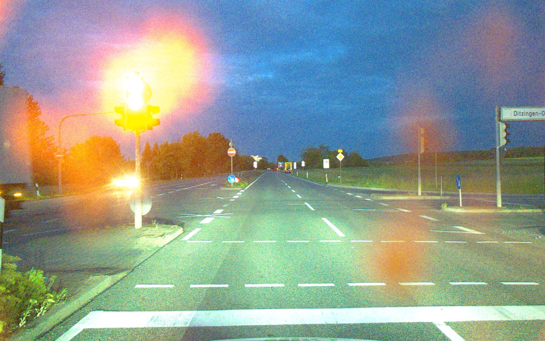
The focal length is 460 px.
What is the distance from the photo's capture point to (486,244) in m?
9.79

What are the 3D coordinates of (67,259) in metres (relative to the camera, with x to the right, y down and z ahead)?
(-3.55, 1.48, 7.76)

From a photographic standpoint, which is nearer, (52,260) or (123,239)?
(52,260)

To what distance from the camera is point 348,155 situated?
4588 centimetres

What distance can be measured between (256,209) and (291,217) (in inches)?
122

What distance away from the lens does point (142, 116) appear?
10.3 m

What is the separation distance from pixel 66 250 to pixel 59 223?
571cm

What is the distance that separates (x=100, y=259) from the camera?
774cm

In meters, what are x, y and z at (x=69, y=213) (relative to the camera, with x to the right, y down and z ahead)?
(-8.04, 1.69, 17.75)

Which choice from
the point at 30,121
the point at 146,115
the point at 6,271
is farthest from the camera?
the point at 30,121

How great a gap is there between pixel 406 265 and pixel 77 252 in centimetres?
584

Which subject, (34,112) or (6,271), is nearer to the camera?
(6,271)

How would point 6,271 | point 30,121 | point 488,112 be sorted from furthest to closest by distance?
point 488,112
point 30,121
point 6,271

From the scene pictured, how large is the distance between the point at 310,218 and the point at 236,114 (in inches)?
858

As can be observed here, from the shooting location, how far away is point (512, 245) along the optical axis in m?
9.53

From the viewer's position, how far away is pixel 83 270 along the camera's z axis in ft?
21.8

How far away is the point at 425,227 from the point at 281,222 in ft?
13.1

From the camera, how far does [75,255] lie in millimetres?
8118

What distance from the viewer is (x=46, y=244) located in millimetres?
9138

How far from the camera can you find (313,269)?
23.4 feet

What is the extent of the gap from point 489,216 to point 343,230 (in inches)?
273

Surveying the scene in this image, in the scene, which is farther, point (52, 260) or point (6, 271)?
point (52, 260)

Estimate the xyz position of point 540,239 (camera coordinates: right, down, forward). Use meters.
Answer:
(6.07, 1.56, 10.55)
